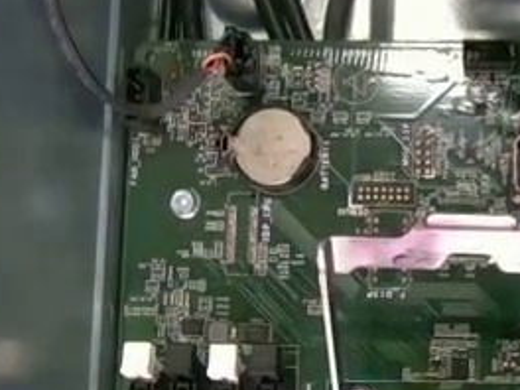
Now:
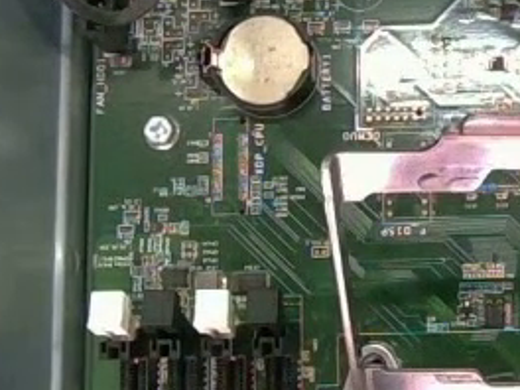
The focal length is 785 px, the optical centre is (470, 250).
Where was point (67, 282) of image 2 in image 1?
[103, 327]
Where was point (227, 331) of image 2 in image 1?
[234, 379]
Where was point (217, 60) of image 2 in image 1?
[233, 145]
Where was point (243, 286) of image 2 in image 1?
[249, 336]
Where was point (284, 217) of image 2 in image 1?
[286, 279]
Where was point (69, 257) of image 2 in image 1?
[105, 306]
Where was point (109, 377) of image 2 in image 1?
out of view
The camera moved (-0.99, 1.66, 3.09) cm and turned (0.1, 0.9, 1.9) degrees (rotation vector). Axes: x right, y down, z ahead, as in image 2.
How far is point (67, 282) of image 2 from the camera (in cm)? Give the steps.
Same point in image 1: (103, 327)
Lens distortion: small
With the camera's turn undone = (103, 327) rotated by (-0.1, -0.9, -1.9) degrees = (91, 341)
Shift in y = 341 - 282 = 59 px
Pixels from centre = 341 - 250 = 91 px
Depth = (focal length * move down - pixels from centre * move ahead) / shift = (785 * 1.66 - 91 * 3.09) / 59 = (1303.1 - 281.19) / 59 = 1021.91 / 59 = 17.3 cm
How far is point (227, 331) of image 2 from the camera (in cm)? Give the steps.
Same point in image 1: (234, 379)
Lens distortion: small
With the camera's turn undone = (234, 379) rotated by (-0.1, -0.9, -1.9) degrees = (225, 389)
Shift in y = 389 - 331 = 58 px
Pixels from centre = 389 - 250 = 139 px
Depth = (focal length * move down - pixels from centre * move ahead) / shift = (785 * 1.66 - 139 * 3.09) / 58 = (1303.1 - 429.51) / 58 = 873.59 / 58 = 15.1 cm
